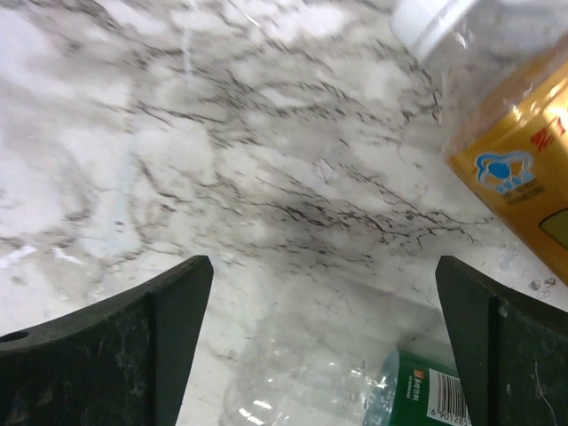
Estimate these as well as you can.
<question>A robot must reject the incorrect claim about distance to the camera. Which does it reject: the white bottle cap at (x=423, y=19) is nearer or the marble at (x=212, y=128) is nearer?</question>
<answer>The marble is nearer.</answer>
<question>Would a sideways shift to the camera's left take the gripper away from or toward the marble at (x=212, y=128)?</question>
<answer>Toward.</answer>
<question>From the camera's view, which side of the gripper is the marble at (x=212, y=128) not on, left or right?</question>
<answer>Right.</answer>
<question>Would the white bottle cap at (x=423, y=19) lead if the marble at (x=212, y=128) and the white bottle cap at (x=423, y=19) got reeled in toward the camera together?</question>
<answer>Yes.</answer>
